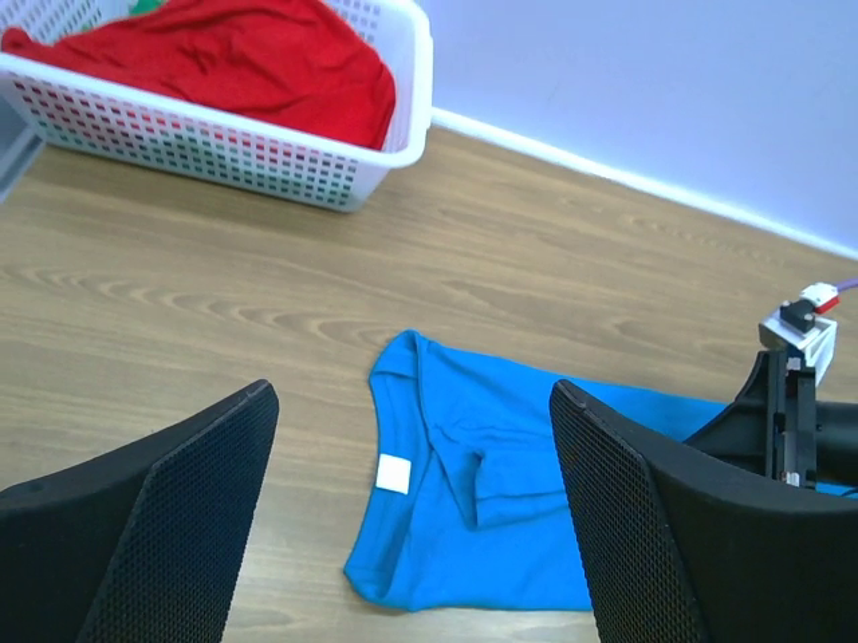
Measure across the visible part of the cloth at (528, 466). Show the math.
Actual span: about 19.8 cm
Edge pixels: (495, 608), (551, 373)
Span in pixels = sqrt((551 - 495)^2 + (608 - 373)^2) = 242 px
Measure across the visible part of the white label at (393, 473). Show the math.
Actual span: about 2.4 cm
Edge pixels: (391, 490), (396, 457)
Span in pixels = sqrt((396 - 391)^2 + (490 - 457)^2) = 33 px
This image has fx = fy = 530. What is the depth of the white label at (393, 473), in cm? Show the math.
Distance = focal length * actual span / span in pixels = 530 * 2.4 / 33 = 38.5 cm
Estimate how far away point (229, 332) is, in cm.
40.5
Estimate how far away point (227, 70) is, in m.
0.489
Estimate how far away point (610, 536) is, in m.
0.103
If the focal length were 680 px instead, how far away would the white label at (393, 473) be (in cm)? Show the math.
Distance = focal length * actual span / span in pixels = 680 * 2.4 / 33 = 49.5 cm
